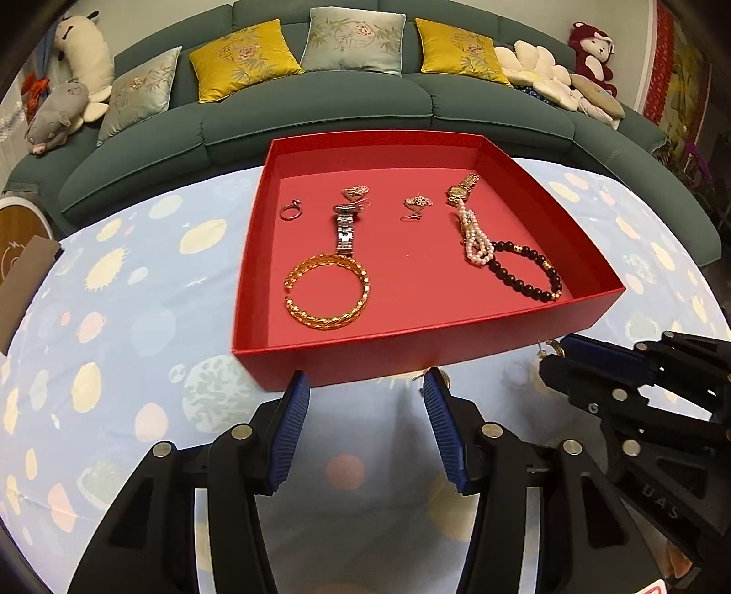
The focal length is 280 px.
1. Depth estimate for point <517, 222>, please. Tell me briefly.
About 243 mm from the camera.
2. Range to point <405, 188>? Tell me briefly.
Maybe 267 mm.
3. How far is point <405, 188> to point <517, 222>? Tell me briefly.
About 118 mm apart.
